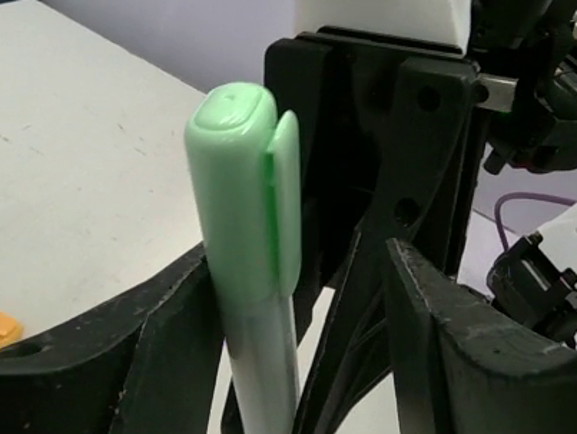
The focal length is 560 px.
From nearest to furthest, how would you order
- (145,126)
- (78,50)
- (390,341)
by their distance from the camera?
(390,341), (145,126), (78,50)

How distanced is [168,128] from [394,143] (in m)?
0.546

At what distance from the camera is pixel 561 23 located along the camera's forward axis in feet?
0.804

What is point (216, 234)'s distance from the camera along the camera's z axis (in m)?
0.110

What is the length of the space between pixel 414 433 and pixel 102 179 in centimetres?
51.0

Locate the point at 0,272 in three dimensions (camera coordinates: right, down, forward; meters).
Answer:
(-0.217, 0.042, 0.441)

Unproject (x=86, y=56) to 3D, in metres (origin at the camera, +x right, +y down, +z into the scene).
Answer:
(-0.257, -0.205, 0.722)

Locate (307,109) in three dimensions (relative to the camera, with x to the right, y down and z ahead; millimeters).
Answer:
(6, -33, 173)

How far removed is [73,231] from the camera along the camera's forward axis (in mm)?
499

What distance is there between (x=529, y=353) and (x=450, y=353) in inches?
0.39

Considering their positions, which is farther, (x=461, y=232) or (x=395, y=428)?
(x=395, y=428)

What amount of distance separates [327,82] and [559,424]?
0.458 ft

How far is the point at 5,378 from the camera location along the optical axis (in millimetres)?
52

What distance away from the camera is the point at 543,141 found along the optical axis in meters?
0.261

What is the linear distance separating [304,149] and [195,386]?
84 millimetres

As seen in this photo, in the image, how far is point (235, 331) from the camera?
131mm

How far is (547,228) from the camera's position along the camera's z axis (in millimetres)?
490

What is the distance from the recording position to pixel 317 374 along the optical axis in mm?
159

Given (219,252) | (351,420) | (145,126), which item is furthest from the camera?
(145,126)

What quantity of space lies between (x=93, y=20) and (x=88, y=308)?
0.546 m

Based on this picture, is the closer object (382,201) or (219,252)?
(219,252)

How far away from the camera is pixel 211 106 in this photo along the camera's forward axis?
99 millimetres

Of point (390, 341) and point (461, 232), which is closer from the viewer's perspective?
point (390, 341)
